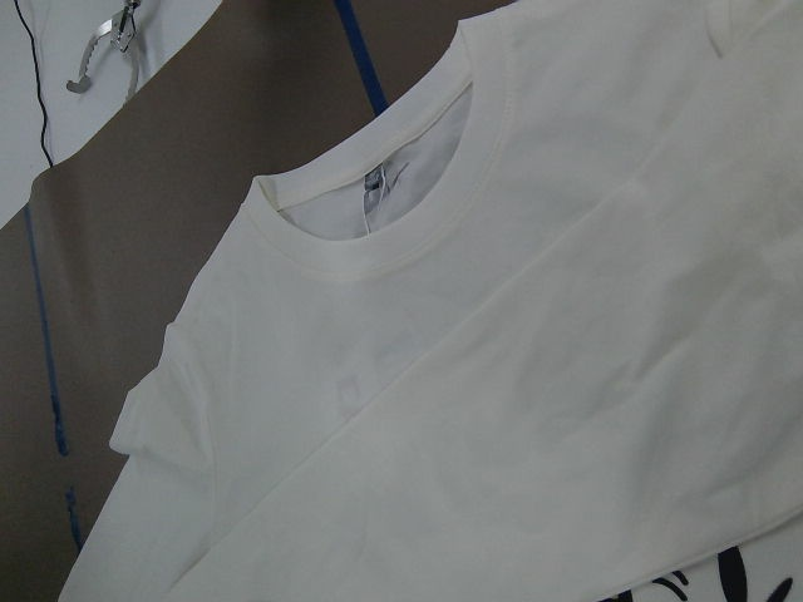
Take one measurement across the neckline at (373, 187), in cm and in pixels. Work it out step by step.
Actual span ≈ 17.5 cm
Opposite edges: (285, 254), (509, 84)
Apparent span = sqrt((509 - 285)^2 + (254 - 84)^2) = 281 px
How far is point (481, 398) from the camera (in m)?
0.301
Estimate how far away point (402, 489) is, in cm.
32.1
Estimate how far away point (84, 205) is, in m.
0.519
